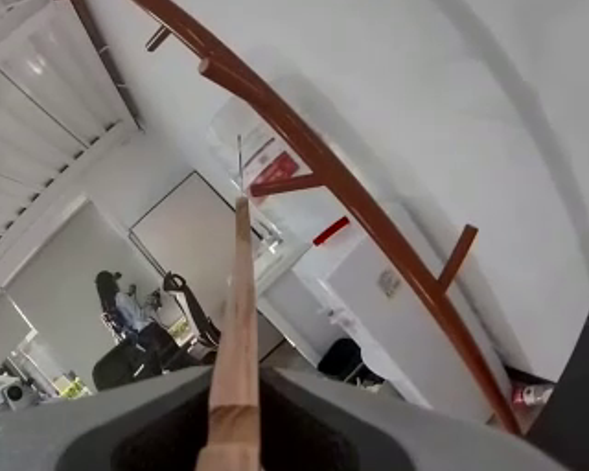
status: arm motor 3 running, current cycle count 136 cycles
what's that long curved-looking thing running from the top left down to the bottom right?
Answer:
it's a reddish-brown coat rack with pegs sticking out of it.
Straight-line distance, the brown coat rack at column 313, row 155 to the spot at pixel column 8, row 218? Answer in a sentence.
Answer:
That's roughly 373.6 cm.
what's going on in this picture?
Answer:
it's a tilted wrist-camera view of a white-walled room, with a reddish-brown pole with pegs up close, a wooden stick poking out from the gripper, and a person sitting in the background.
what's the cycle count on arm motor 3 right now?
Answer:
it's at 136 cycles.
